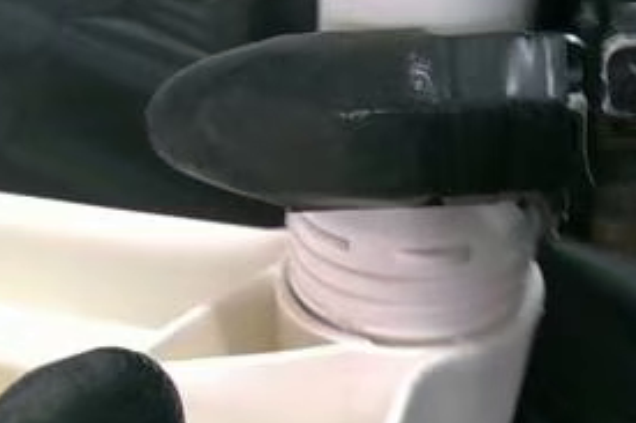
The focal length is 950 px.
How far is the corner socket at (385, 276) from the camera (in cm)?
19.2
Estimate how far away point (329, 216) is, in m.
0.176
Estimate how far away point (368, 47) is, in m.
0.135
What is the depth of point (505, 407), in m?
0.203
